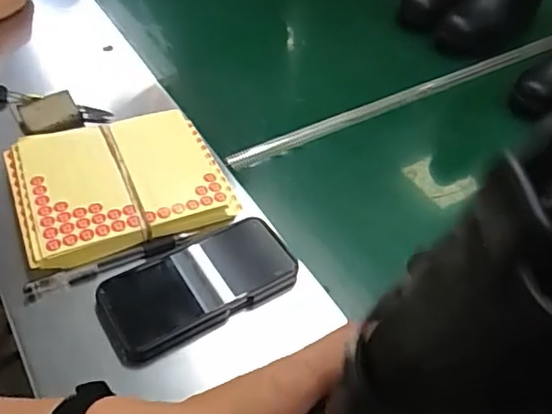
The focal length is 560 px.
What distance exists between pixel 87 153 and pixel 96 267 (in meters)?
0.137

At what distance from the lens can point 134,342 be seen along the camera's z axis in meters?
0.443

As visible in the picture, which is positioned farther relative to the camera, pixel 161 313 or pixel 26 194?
pixel 26 194

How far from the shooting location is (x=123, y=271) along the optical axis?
50.6cm

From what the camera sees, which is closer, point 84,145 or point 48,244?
point 48,244

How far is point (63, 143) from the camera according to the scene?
1.907ft

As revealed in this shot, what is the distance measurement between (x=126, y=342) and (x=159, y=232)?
114 millimetres

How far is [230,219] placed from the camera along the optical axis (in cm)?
55.7

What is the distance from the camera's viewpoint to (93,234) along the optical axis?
50.1 centimetres

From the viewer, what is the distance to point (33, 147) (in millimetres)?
576

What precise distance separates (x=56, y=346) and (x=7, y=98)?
1.048ft

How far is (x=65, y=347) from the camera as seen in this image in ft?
1.609

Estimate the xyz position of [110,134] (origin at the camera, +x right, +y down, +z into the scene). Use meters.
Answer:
(-0.175, -0.076, 0.588)

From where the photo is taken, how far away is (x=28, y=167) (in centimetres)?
57.2

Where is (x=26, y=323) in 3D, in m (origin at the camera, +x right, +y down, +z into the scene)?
(-0.213, 0.099, 0.484)

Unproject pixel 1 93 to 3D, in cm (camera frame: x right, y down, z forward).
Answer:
(-31.8, -13.2, 64.8)

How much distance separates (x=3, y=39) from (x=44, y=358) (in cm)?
52.1

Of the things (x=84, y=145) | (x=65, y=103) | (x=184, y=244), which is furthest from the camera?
(x=65, y=103)

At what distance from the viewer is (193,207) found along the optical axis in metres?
0.532

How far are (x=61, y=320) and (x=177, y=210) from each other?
137 millimetres

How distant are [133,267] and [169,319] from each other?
0.249 ft

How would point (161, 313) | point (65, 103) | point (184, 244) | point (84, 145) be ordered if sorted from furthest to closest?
1. point (65, 103)
2. point (84, 145)
3. point (184, 244)
4. point (161, 313)

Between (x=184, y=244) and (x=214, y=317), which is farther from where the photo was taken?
(x=184, y=244)
